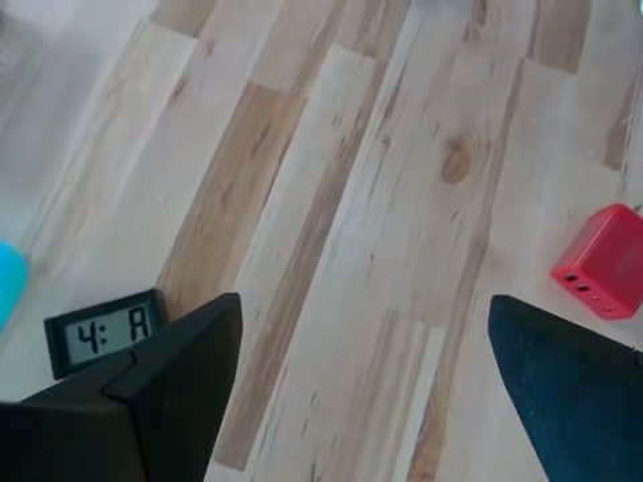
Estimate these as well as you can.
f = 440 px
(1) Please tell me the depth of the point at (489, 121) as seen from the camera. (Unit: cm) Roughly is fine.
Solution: About 30 centimetres
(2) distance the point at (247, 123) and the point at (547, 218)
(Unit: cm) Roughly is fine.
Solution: About 21 centimetres
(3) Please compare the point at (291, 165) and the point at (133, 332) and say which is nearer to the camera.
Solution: The point at (133, 332)
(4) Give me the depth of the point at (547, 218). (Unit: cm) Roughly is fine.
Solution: About 29 centimetres
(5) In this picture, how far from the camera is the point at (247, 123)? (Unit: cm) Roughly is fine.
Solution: About 29 centimetres
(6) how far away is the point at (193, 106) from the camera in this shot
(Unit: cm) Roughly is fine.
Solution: About 29 centimetres
